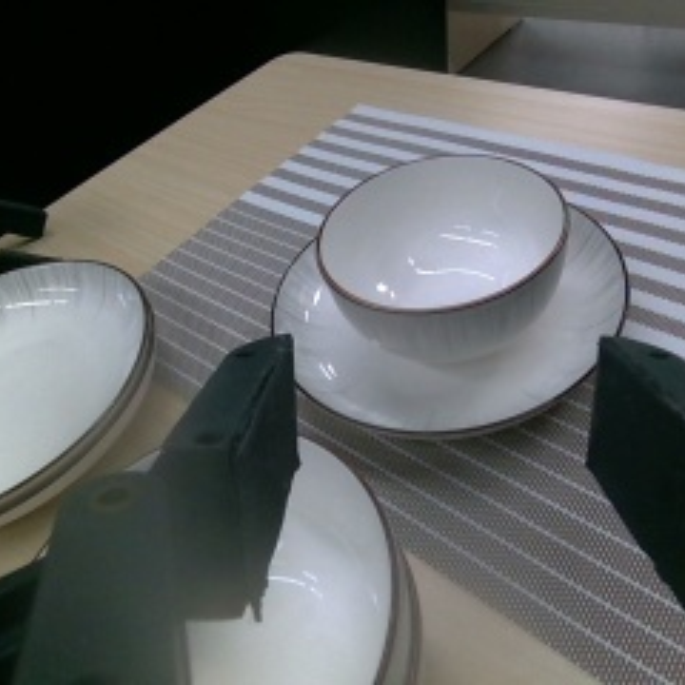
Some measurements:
[INFO] breadth of the small white bowl located at (443, 235): 109 mm.
[INFO] est. distance the small white bowl located at (443, 235) to the white plate located at (409, 398): 82 mm.
